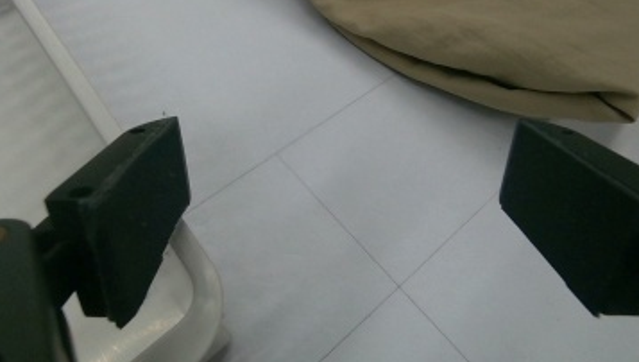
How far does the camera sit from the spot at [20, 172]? The spot at [20, 172] is at a depth of 19.6 cm.
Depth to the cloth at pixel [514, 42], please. The camera is separated from the cloth at pixel [514, 42] by 20.2 cm.
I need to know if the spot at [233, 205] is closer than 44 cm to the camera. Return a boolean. True
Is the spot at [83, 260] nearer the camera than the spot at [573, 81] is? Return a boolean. True
